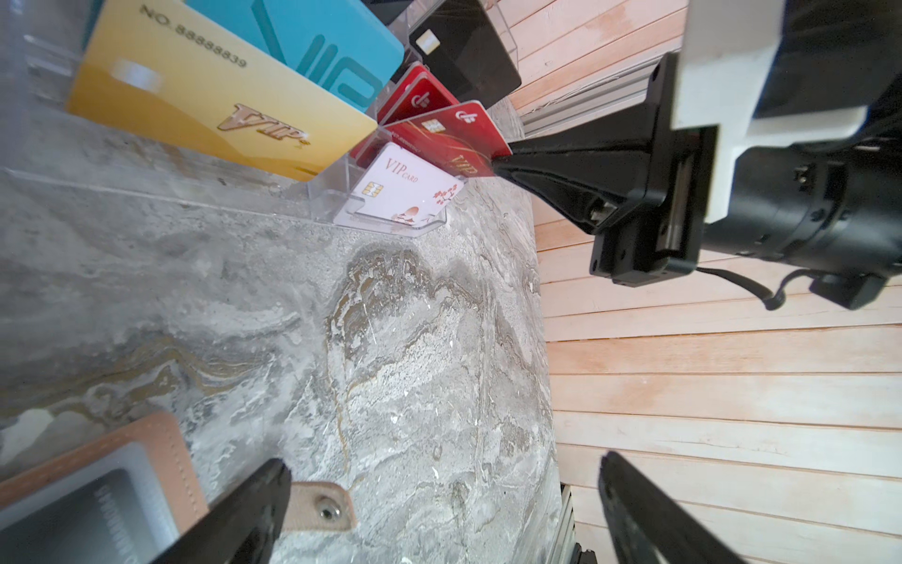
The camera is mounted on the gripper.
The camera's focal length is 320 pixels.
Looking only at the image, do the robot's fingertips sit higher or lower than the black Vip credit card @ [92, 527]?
The robot's fingertips are higher in the image.
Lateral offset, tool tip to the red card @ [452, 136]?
To be in line with the red card @ [452, 136], the fingertips should slide 9mm right.
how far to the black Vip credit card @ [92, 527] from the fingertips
Right now, the black Vip credit card @ [92, 527] is 96mm from the gripper tips.
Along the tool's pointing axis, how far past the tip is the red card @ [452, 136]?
Along the tool axis, the red card @ [452, 136] sits beyond the tool tip by 123mm.
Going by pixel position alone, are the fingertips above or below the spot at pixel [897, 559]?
In the picture, the fingertips are above the spot at pixel [897, 559].
